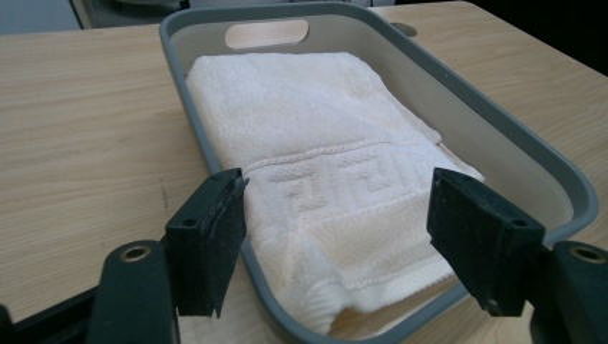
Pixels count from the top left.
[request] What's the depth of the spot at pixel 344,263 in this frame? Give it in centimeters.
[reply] 16.6cm
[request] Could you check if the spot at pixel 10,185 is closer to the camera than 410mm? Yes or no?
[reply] yes
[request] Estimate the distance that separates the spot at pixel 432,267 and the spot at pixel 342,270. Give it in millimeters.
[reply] 60mm
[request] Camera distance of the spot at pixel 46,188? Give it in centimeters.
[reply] 22.7cm
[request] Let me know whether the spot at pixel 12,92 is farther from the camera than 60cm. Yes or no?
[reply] no
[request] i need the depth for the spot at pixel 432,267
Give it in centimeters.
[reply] 18.3cm
